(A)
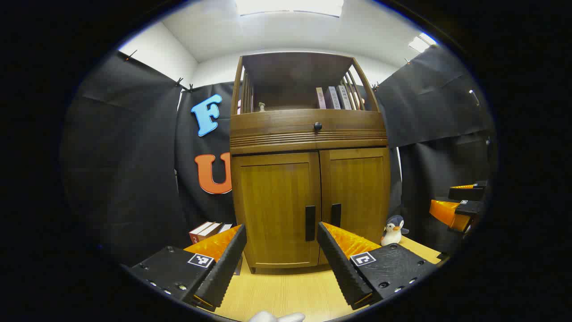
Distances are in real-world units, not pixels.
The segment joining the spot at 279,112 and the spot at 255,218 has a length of 380 millimeters.
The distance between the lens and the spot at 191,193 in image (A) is 815 millimeters.
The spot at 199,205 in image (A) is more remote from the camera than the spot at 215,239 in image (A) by 720 millimeters.
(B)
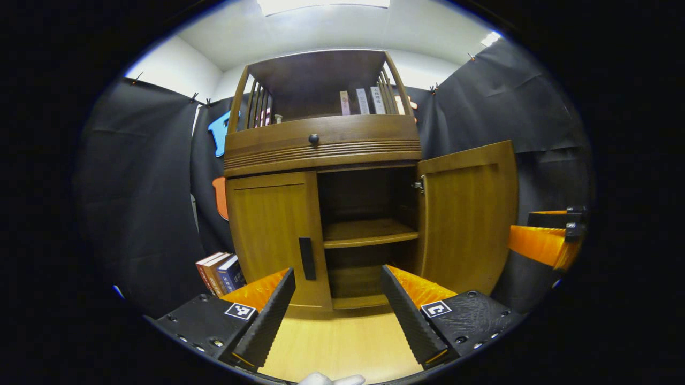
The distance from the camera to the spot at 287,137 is 397 millimeters.
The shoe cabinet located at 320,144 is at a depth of 397 millimeters.
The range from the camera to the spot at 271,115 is 714 millimeters.
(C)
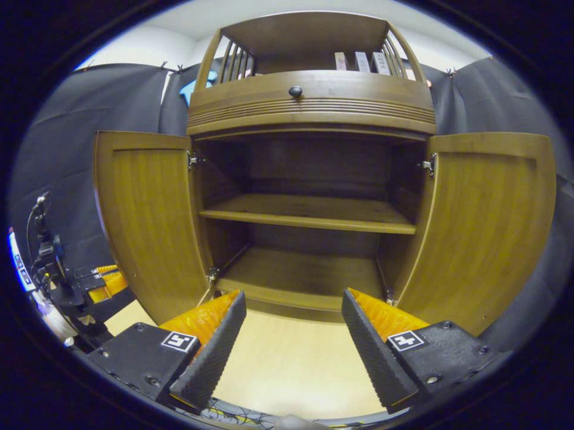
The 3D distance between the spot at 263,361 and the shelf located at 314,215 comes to 470 millimeters.
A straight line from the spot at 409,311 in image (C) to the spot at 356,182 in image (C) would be 521 millimeters long.
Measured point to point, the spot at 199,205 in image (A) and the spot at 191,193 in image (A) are 104 millimeters apart.
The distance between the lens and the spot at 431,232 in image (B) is 358 millimeters.
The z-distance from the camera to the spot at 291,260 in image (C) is 734 millimeters.
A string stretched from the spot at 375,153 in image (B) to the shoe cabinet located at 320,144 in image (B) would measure 135 millimeters.
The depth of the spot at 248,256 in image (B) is 411 millimeters.
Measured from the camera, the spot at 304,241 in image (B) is 380 millimeters away.
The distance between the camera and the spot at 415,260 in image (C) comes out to 329 millimeters.
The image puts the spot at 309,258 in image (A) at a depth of 404 millimeters.
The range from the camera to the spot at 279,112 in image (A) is 421 millimeters.
